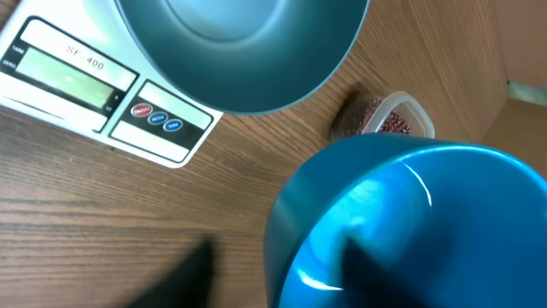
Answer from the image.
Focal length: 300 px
Q1. Suppose you stand behind the camera facing the same way. Which shoulder, left or right, is the blue scoop seen at 454,216 closer to?
A1. Right

Q2. Seen from the reverse side of a transparent slide of this photo, which side of the display seen at 39,66 is the blue scoop seen at 454,216 on: left or right?
A2. Left

Q3. Would a gripper nudging the scale seen at 76,78 straight to the image's vertical midline push it right or left?
A3. Right

Q4. Sideways bump of the display seen at 39,66 with the gripper: leading edge is left or right, camera view?
A4. Left

